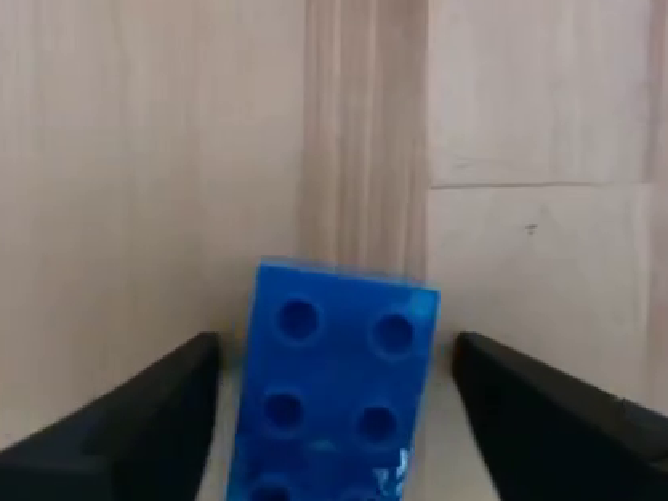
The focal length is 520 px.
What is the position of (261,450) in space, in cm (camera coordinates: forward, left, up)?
(8.4, 1.2, -3.3)

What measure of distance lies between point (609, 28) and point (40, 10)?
0.111 metres

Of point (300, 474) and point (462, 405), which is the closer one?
point (300, 474)

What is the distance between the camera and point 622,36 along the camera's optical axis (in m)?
0.108

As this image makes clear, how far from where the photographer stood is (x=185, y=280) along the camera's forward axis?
0.333ft

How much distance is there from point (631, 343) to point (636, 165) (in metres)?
0.037

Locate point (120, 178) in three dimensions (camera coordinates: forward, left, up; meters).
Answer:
(0.099, 0.042, 0.014)

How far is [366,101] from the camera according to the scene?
0.103m

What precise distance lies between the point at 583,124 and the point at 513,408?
0.196 feet

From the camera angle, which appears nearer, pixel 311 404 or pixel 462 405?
pixel 311 404

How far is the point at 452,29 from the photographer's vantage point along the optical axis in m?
0.104

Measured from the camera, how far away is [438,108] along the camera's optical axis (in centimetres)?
10.5

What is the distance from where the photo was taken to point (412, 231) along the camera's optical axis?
0.348 feet

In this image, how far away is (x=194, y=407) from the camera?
83mm

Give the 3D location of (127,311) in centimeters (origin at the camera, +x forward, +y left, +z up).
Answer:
(10.1, 4.2, -1.2)

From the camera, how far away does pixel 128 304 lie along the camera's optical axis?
101mm

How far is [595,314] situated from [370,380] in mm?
56

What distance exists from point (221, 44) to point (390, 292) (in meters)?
0.058

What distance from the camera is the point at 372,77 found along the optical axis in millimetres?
103

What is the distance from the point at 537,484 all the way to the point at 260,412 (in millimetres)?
44
